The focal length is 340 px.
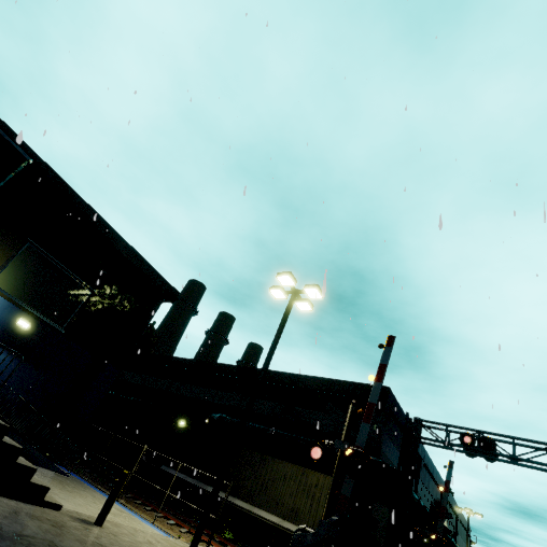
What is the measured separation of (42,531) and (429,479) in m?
34.2

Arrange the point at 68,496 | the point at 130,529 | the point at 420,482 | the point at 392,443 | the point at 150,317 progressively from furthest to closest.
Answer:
the point at 420,482, the point at 392,443, the point at 150,317, the point at 68,496, the point at 130,529

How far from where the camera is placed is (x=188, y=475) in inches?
746

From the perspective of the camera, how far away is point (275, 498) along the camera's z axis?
52.3 feet

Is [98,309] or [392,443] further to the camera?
[392,443]

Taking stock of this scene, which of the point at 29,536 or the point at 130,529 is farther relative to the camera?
the point at 130,529

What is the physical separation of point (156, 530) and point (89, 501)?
2.36m

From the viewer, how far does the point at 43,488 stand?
22.4 ft

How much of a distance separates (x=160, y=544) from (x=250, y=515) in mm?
8942

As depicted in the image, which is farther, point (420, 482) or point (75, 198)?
point (420, 482)

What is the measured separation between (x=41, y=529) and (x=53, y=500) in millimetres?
1980

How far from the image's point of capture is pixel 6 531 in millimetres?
4725

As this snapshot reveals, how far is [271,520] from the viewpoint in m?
15.1

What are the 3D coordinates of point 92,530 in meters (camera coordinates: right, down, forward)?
(-3.87, 5.51, 6.79)

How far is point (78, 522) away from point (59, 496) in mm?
2859

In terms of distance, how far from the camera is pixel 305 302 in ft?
49.9

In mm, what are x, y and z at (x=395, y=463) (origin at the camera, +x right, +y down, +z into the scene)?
(8361, 13191, 23108)

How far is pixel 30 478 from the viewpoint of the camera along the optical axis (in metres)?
6.65

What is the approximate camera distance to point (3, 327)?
1452 cm

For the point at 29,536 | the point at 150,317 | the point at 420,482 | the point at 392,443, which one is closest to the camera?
the point at 29,536

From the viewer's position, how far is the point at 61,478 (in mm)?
11906

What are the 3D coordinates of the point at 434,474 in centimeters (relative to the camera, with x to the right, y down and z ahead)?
(1478, 1869, 3109)

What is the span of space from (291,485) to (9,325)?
15.0 metres
